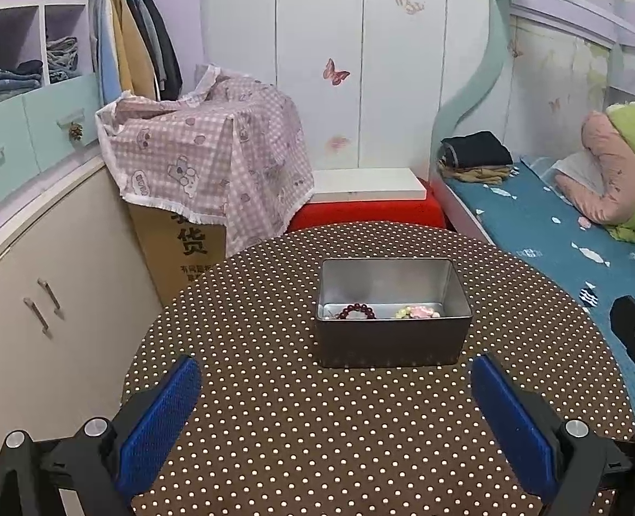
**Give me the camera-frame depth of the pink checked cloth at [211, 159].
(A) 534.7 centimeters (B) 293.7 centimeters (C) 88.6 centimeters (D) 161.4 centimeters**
(C) 88.6 centimeters

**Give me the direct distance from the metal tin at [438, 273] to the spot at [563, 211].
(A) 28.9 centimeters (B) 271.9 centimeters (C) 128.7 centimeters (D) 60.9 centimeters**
(C) 128.7 centimeters

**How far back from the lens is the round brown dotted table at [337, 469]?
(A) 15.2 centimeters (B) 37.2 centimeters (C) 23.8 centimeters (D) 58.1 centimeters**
(C) 23.8 centimeters

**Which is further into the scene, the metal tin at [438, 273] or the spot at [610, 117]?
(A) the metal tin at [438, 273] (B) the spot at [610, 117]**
(B) the spot at [610, 117]

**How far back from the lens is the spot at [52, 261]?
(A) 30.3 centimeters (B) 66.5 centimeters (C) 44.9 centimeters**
(B) 66.5 centimeters

